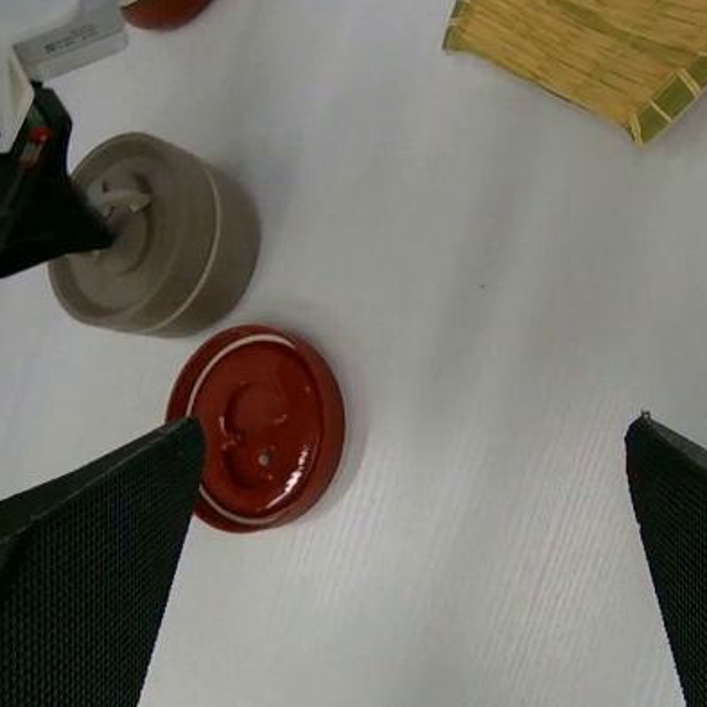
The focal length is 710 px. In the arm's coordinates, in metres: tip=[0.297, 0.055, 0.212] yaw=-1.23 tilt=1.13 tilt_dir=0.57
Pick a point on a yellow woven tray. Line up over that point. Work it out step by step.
Yellow woven tray: pixel (612, 0)
Where the gripper would land: (595, 457)
Offset right in the image ≈ 0.022 m
Offset up in the image ≈ 0.218 m
Image right, in the arm's axes = (cos(yaw), sin(yaw)) = (cos(-1.23), sin(-1.23)) = (0.334, -0.942)
Image up, in the arm's axes = (-sin(yaw), cos(yaw)) = (0.942, 0.334)
Move = offset right × image right + offset up × image up = 0.022 × (0.334, -0.942) + 0.218 × (0.942, 0.334) = (0.213, 0.052) m
New position = tip + move = (0.297, 0.055) + (0.213, 0.052) = (0.510, 0.107) m
Length of the move = √(0.213² + 0.052²) = 0.219 m
Lined up before moving (within 0.02 m)? 0.219 ≥ 0.02, so no
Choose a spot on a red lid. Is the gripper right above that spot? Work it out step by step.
Red lid: pixel (266, 399)
Where the gripper would land: (595, 457)
Offset right in the image ≈ -0.186 m
Offset up in the image ≈ 0.034 m
Image right, in the arm's axes = (cos(yaw), sin(yaw)) = (cos(-1.23), sin(-1.23)) = (0.334, -0.942)
Image up, in the arm's axes = (-sin(yaw), cos(yaw)) = (0.942, 0.334)
Move = offset right × image right + offset up × image up = -0.186 × (0.334, -0.942) + 0.034 × (0.942, 0.334) = (-0.030, 0.187) m
New position = tip + move = (0.297, 0.055) + (-0.030, 0.187) = (0.267, 0.242) m
Length of the move = √((-0.030)² + 0.187²) = 0.189 m
Lined up (within 0.02 m)? 0.189 ≥ 0.02, so no
